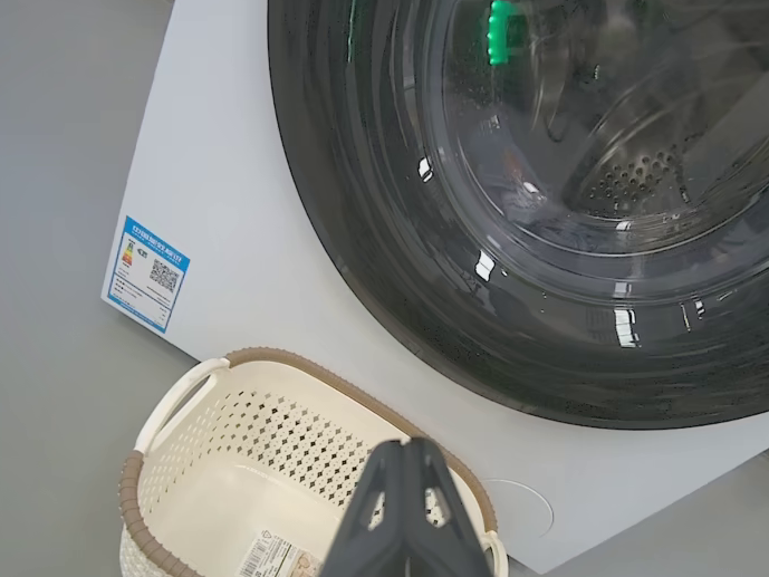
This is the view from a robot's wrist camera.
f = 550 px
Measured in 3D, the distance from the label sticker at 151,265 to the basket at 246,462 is 205 mm.
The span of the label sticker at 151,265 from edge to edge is 67 mm.
